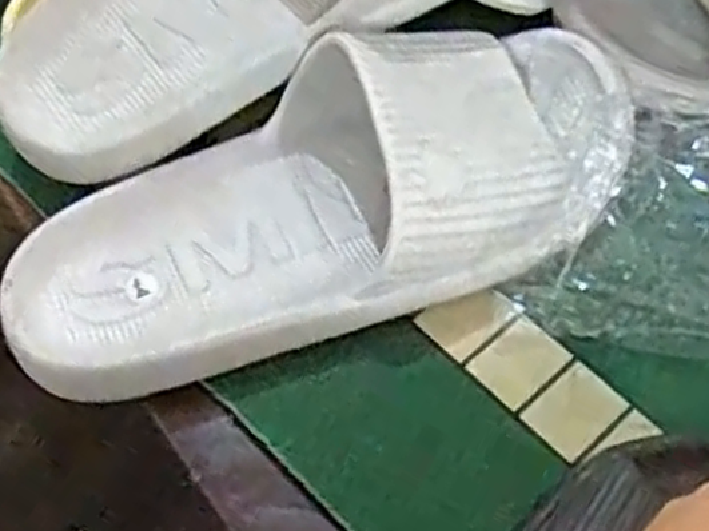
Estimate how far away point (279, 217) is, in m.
0.38
